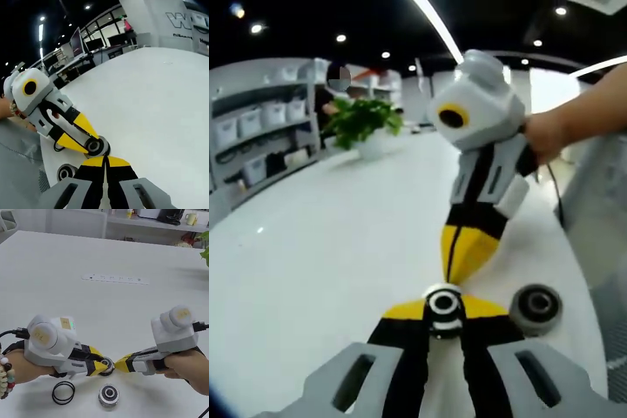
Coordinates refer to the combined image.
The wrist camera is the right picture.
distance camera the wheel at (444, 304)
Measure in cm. About 11 cm
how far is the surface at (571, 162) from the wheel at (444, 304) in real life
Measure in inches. About 172 in
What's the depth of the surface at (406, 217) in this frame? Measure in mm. About 273 mm
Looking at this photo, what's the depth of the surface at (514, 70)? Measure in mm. About 3405 mm
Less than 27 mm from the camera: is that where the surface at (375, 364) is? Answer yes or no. No
